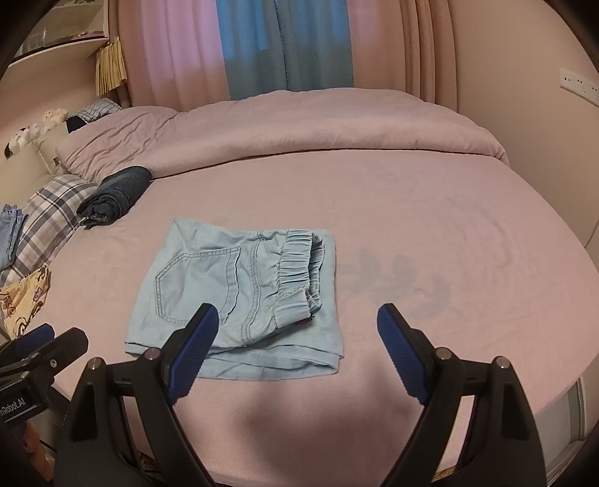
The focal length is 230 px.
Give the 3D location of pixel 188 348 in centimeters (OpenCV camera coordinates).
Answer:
(-4.3, 4.0, 7.5)

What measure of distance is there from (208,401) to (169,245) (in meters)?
0.20

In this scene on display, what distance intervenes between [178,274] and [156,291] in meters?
0.04

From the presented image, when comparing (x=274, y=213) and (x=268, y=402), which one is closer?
(x=268, y=402)

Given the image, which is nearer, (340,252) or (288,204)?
(340,252)

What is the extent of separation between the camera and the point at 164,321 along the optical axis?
0.22 m

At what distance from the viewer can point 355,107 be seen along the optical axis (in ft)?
2.36

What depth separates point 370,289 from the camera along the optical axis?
0.834ft

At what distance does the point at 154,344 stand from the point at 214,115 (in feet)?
3.57

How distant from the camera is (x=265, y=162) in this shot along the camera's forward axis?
585mm

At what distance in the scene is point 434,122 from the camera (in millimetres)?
551

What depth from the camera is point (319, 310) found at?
8.52 inches

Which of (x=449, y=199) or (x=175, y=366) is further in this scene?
(x=449, y=199)

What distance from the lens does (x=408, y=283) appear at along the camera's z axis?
25.2cm

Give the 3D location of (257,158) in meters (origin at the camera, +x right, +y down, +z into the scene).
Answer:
(-0.122, -0.247, 0.617)

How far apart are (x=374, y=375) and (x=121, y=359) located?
29.6 cm

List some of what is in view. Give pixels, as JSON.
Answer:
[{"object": "wall socket", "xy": [578, 84]}]

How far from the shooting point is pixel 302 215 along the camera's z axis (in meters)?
0.38
